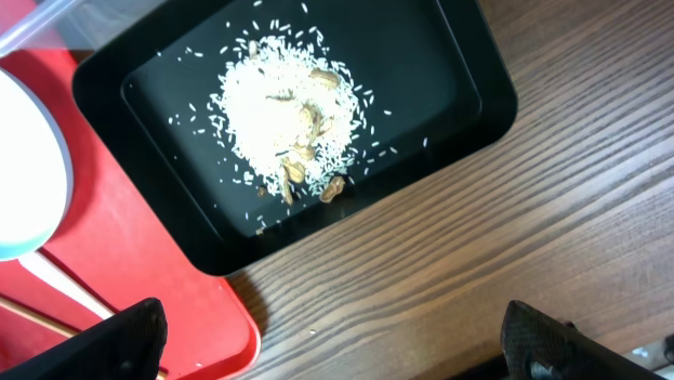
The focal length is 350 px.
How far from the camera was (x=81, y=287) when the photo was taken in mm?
337

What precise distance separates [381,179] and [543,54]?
150 mm

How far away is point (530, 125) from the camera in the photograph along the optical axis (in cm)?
27.3

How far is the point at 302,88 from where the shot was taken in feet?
0.87

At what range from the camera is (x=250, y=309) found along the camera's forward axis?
0.34 metres

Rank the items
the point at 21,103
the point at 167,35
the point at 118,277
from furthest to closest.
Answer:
1. the point at 118,277
2. the point at 21,103
3. the point at 167,35

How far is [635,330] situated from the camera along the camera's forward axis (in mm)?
326

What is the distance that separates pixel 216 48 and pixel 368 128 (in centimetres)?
13.1

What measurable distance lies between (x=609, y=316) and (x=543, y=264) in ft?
0.28

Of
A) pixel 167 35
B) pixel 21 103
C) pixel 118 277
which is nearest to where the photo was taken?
pixel 167 35

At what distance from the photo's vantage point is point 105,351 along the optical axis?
0.231 ft

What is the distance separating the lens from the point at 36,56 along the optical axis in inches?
10.83

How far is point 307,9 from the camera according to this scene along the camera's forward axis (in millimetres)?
254

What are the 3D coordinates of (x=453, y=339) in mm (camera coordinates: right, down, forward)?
(112, 144, 339)

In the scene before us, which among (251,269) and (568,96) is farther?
(251,269)

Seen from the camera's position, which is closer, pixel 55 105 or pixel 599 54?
pixel 599 54

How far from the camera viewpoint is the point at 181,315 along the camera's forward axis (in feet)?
1.13

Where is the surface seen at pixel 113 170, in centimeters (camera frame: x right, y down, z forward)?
(-19.5, -1.7, 30.1)

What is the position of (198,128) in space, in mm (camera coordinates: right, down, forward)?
(-113, -50, 285)

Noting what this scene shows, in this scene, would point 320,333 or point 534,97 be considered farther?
point 320,333

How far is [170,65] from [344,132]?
0.15 metres

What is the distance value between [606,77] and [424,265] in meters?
0.20

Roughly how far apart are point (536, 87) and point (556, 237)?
130 millimetres
